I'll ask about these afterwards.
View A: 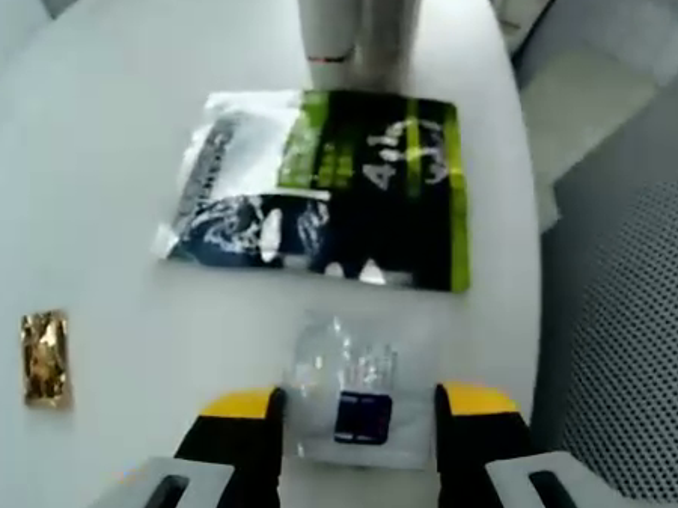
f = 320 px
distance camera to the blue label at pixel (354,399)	12.0 centimetres
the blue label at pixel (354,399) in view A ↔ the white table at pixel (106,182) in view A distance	20.1 centimetres
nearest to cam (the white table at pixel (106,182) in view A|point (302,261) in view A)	point (302,261) in view A
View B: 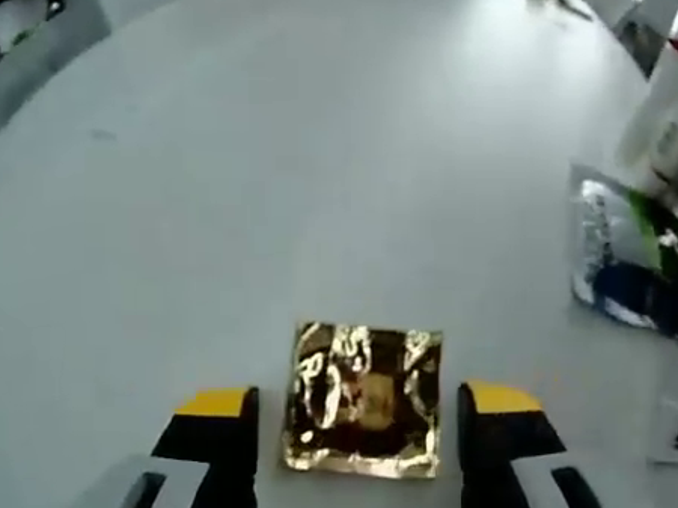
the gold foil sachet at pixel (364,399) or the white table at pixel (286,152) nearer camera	the gold foil sachet
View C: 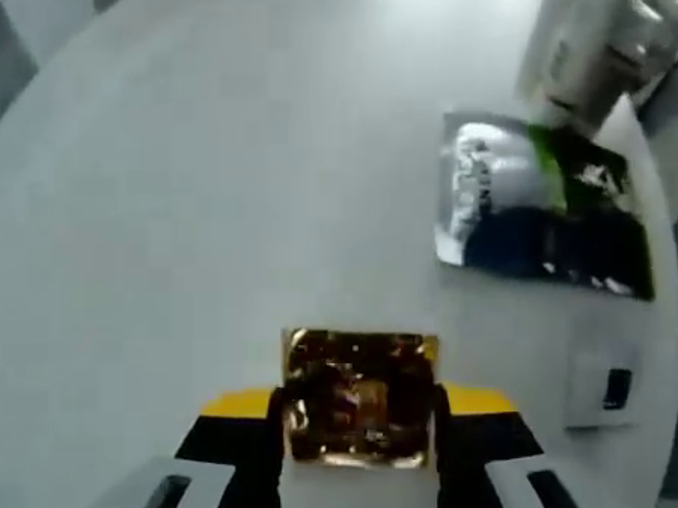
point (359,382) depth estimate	12.0 centimetres
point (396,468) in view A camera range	10.9 centimetres
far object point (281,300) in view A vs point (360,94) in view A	point (360,94) in view A
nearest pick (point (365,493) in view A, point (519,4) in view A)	point (365,493) in view A
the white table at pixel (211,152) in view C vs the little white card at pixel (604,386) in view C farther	the white table
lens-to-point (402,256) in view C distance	15.5 centimetres
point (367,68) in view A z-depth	15.8 centimetres
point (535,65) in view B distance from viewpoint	26.8 centimetres
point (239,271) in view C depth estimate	15.9 centimetres
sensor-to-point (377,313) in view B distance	13.9 centimetres
